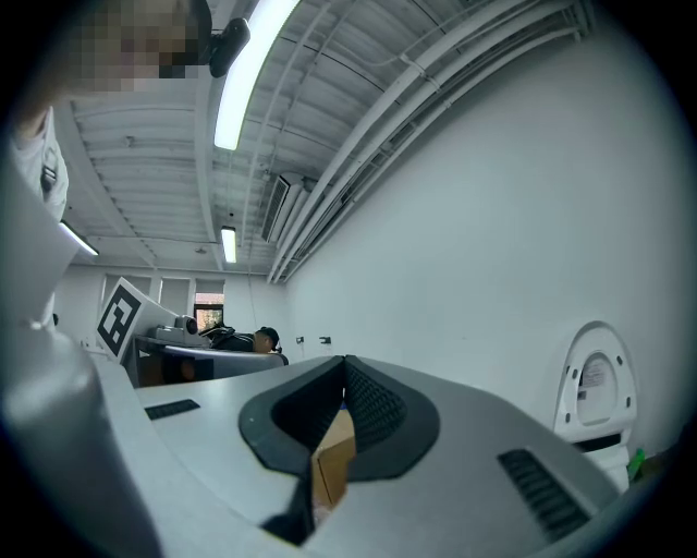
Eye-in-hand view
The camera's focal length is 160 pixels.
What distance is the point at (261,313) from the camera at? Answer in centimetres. 358.4
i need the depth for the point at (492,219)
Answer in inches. 28.3
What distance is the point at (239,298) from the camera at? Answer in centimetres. 345.8
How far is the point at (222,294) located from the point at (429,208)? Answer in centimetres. 439.4
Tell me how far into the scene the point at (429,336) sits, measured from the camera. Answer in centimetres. 101.6
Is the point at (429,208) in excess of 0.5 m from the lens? yes
